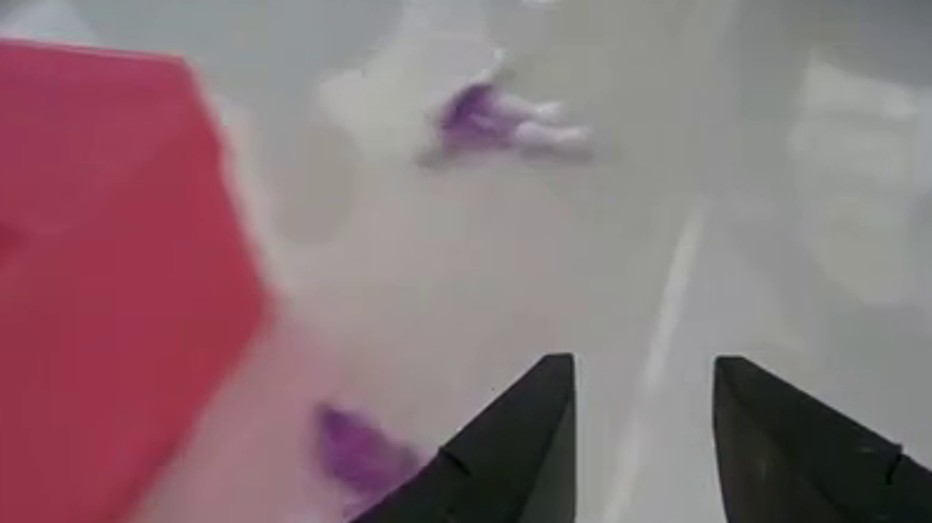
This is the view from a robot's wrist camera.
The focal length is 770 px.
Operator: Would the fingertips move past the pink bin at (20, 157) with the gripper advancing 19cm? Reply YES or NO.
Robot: YES.
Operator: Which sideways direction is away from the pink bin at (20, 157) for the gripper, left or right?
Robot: Right.
